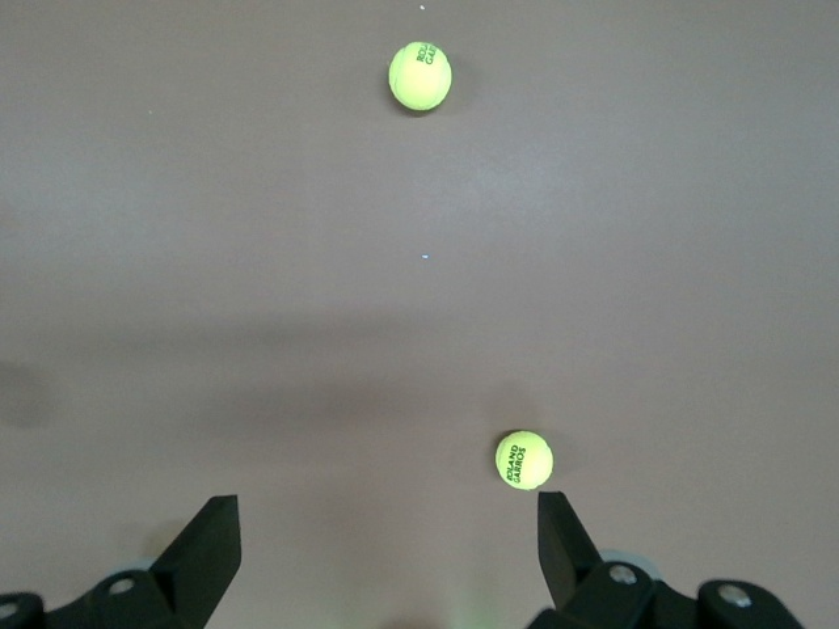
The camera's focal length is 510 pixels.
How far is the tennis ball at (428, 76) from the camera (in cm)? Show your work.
Real size ≈ 6.7 cm
Edges: (390, 76), (451, 76)
Apparent size = 451 - 390 = 61 px
Distance from the camera = focal length · real size / apparent size = 510 · 6.7 / 61 = 56.0 cm
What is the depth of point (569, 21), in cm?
57.6
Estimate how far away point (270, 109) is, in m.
0.590
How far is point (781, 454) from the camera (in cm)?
65.5
